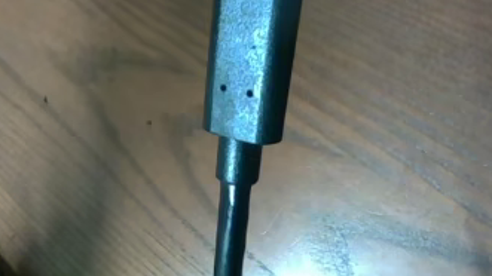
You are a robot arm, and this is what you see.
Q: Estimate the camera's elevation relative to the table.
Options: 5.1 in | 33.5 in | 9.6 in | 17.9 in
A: 9.6 in
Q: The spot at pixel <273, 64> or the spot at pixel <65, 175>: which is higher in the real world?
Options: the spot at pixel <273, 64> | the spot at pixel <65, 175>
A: the spot at pixel <273, 64>
